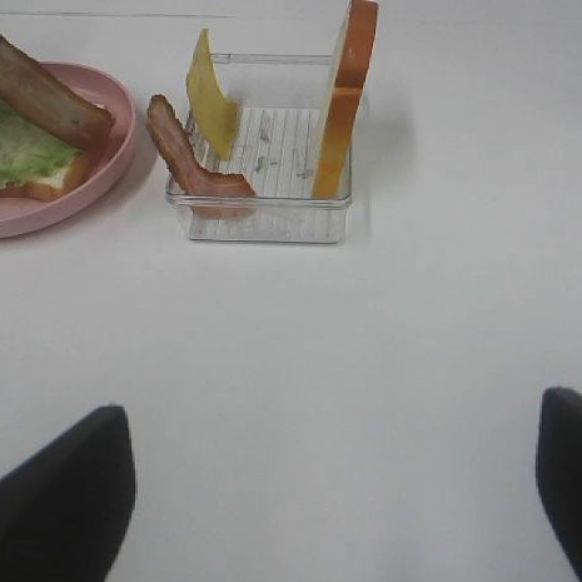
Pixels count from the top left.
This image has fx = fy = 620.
Is the bacon located at x=15, y=78 left or right of the robot hand?
a) left
b) right
a
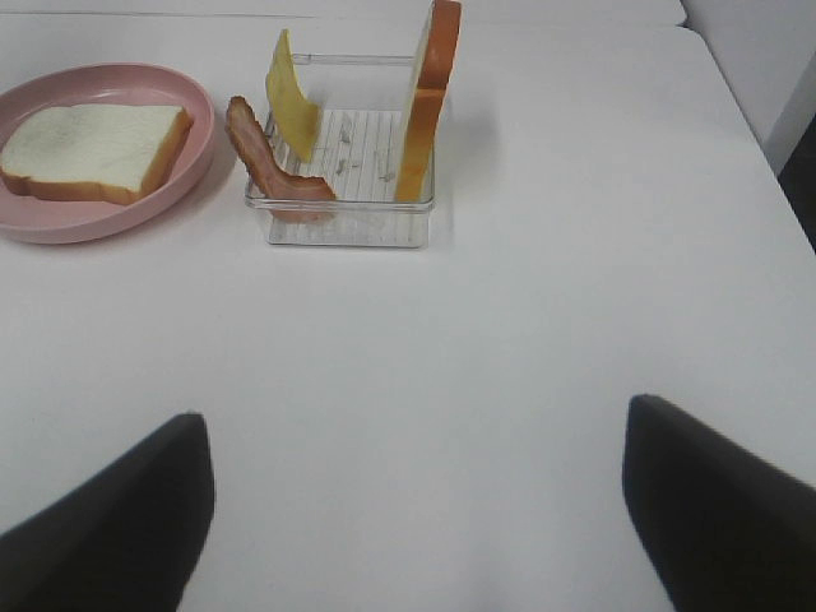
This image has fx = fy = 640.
Is the bacon left or right of the robot hand?
a) right
b) left
b
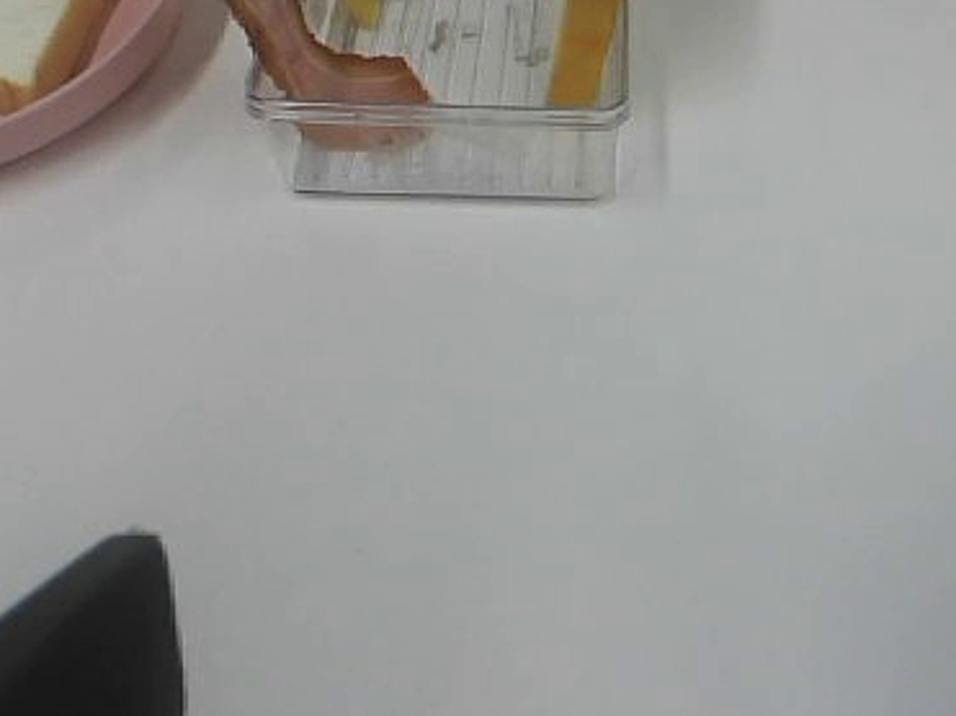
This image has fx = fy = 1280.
Is the bacon left or right of the robot hand?
a) left
b) right
a
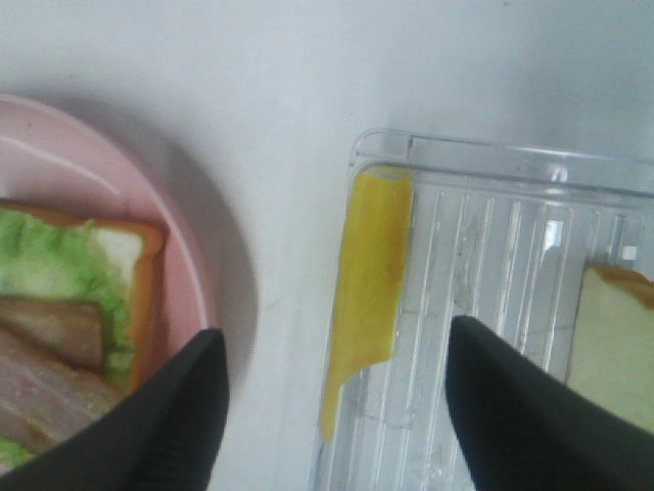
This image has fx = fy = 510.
Is the sandwich located at x=76, y=275 left or right of the robot hand?
a) left
b) right
a
